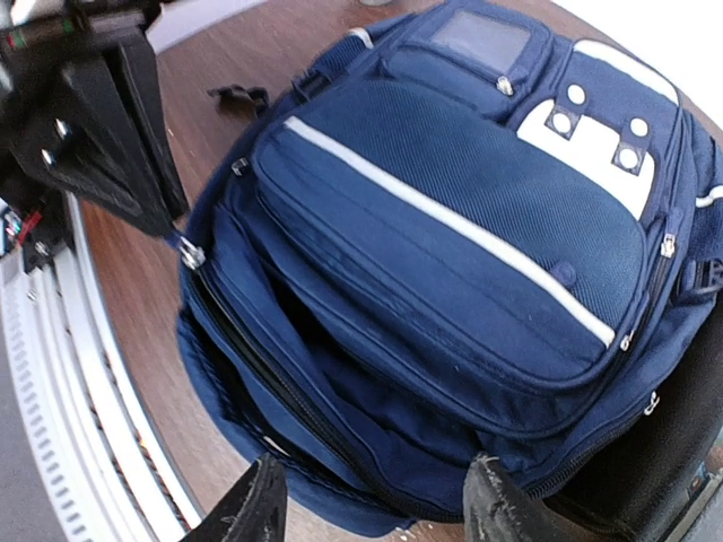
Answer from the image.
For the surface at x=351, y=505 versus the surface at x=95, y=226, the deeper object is the surface at x=95, y=226.
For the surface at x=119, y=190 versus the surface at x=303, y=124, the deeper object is the surface at x=303, y=124.
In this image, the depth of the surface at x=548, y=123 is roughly 258 millimeters.
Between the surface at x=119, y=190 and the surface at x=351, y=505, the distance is 171 millimeters.
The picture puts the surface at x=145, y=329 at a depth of 263 millimeters.
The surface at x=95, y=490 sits 206 millimeters from the camera.
